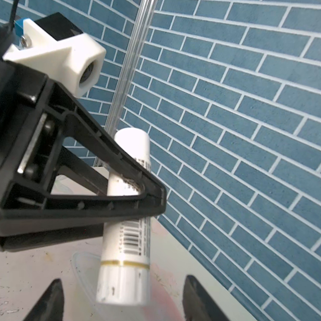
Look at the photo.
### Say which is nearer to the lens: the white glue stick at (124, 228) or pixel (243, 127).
The white glue stick at (124, 228).

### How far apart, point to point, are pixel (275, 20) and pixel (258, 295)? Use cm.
Around 54.3 cm.

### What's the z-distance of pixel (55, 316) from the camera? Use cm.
Around 7.4 cm.

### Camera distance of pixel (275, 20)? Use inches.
Around 19.8 in.

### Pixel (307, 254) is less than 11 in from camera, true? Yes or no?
No.

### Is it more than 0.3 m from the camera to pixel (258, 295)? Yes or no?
Yes.

